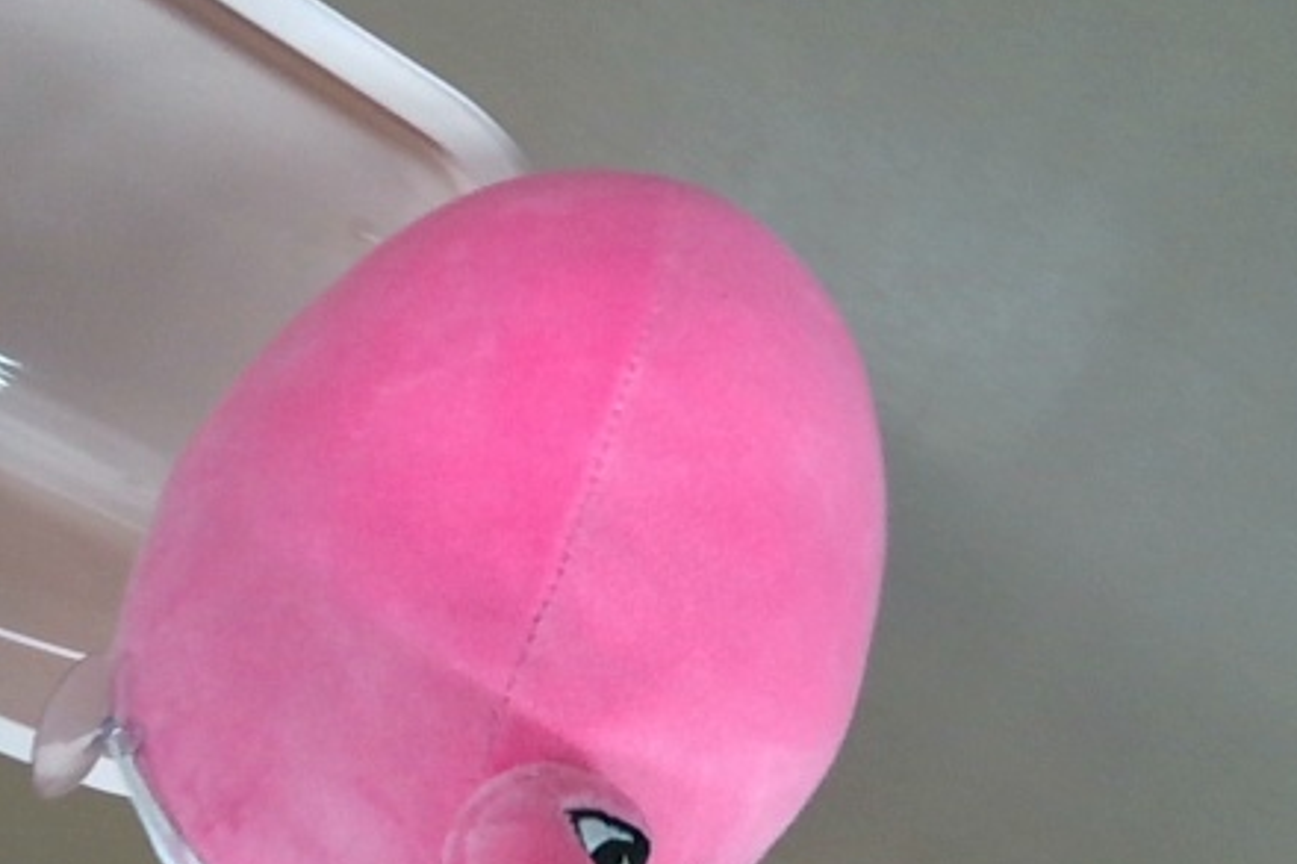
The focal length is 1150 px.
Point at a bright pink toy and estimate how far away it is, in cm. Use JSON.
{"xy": [514, 552], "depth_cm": 17.8}
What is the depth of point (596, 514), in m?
0.18
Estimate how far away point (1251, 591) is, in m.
0.55
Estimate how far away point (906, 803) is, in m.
0.57
